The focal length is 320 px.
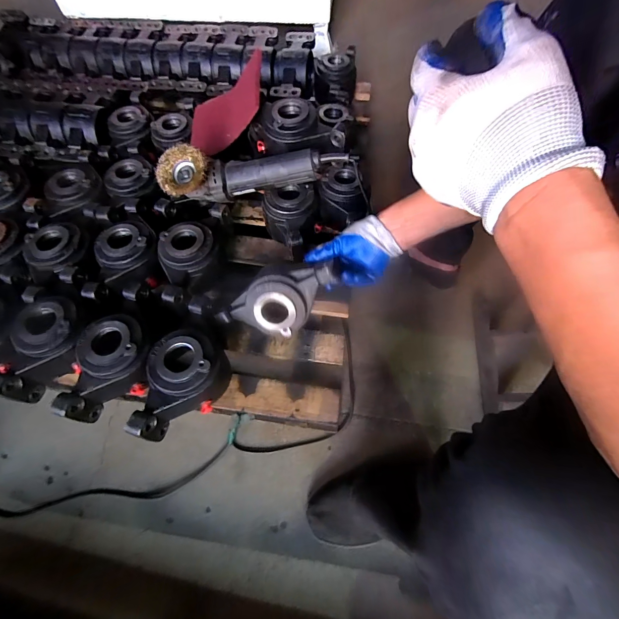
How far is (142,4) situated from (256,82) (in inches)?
39.48

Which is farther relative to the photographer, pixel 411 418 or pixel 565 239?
pixel 411 418

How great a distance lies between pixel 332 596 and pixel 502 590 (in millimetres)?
476

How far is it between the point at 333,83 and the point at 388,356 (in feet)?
2.384

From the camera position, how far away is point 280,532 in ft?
1.797

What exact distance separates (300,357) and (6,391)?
46.4 cm

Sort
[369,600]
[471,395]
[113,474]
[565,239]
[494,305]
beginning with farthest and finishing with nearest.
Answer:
1. [494,305]
2. [471,395]
3. [113,474]
4. [369,600]
5. [565,239]

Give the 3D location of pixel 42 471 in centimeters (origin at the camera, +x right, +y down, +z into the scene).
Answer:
(-49.6, 30.2, 60.0)

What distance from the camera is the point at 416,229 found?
48.0 cm

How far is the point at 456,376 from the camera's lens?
670 millimetres

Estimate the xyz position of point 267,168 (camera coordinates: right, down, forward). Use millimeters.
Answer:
(-79, -262, 600)

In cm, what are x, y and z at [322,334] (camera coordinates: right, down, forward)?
(2.4, 4.6, 60.2)

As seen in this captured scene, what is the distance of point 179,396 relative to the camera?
0.479 m

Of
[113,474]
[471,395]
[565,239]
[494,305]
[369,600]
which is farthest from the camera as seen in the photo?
[494,305]

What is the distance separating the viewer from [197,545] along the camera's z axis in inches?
21.35

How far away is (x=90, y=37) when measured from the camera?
0.912 m

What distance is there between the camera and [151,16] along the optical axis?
118.9cm

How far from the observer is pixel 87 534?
1.842 feet

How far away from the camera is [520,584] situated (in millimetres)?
148

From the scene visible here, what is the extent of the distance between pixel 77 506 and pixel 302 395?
17.78 inches

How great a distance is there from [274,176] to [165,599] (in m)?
0.758

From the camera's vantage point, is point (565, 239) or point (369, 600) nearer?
point (565, 239)
